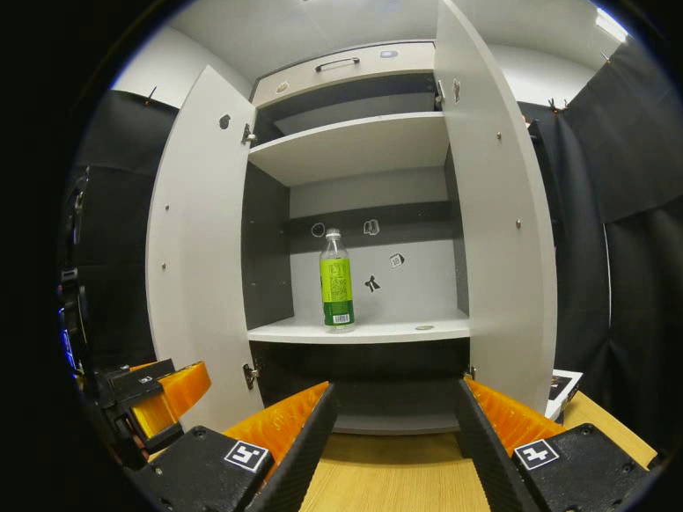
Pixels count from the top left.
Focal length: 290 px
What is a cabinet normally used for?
Storing things
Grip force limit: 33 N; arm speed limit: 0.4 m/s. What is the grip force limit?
33 N
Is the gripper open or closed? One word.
Open
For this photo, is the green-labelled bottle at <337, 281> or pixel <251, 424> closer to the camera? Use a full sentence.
Of the green-labelled bottle at <337, 281> and pixel <251, 424>, nearest the camera position is pixel <251, 424>.
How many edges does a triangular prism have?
A triangular prism has nine edges.
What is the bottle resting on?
The bottle is standing on a white shelf inside the cabinet.
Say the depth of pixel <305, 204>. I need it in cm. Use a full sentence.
Pixel <305, 204> has a depth from the camera of 91.7 centimetres.
